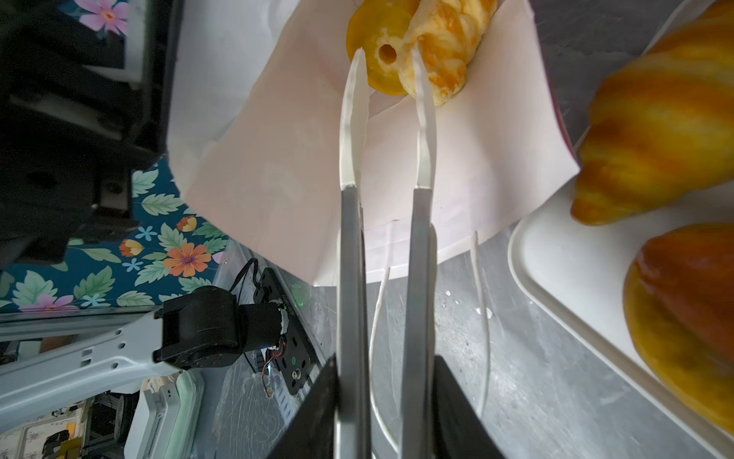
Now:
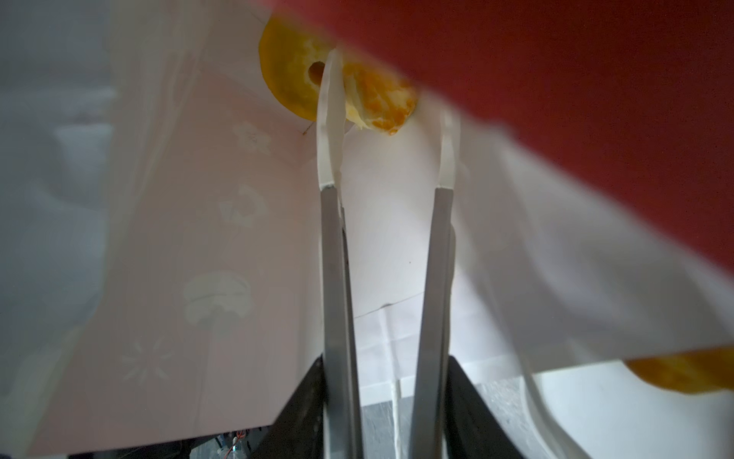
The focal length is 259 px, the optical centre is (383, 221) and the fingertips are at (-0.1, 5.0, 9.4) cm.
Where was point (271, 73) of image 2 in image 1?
[352, 43]
